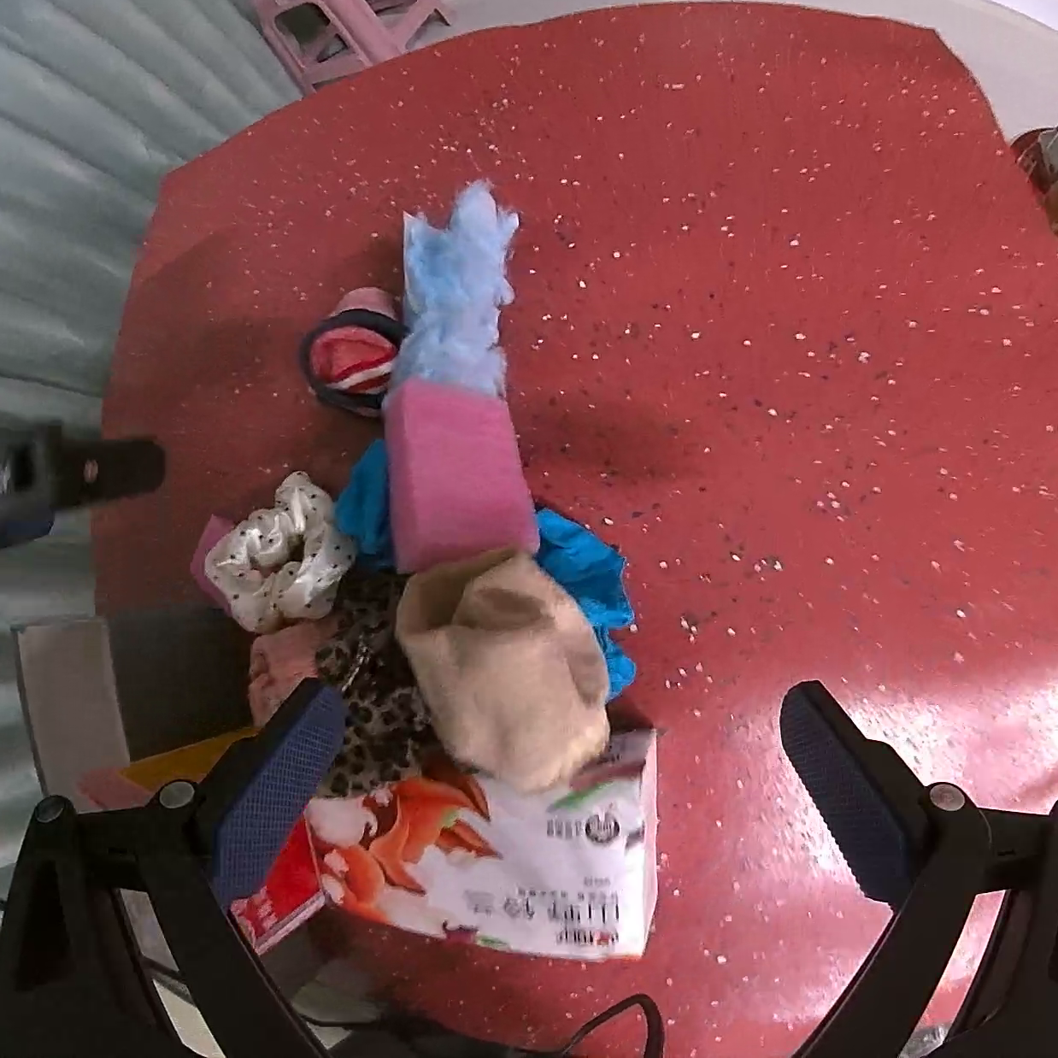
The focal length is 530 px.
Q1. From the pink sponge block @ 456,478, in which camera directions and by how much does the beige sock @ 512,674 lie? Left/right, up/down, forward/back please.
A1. 0.021 m right, 0.056 m down, 0.034 m back

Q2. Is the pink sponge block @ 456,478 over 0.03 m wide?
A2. yes

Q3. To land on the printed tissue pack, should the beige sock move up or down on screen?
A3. down

